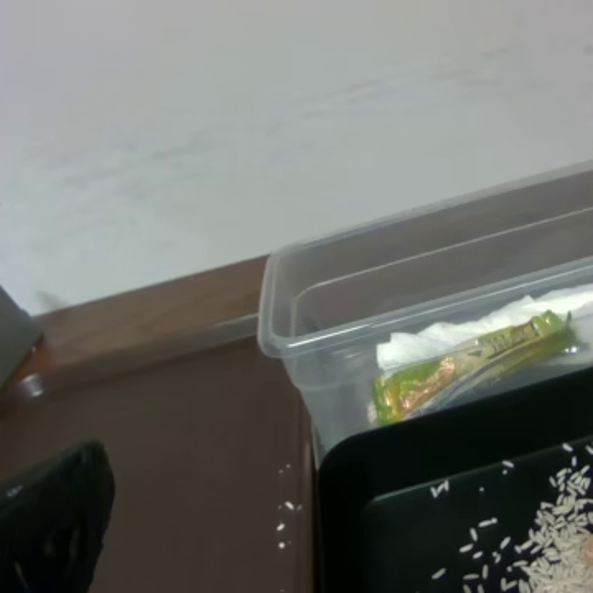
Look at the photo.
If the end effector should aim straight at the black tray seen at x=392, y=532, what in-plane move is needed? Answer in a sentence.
Lining up the fingers on the black tray seen at x=392, y=532 means moving them 0.01 meters to the right and 0.16 meters down.
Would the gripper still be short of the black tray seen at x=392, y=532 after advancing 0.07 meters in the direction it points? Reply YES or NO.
YES
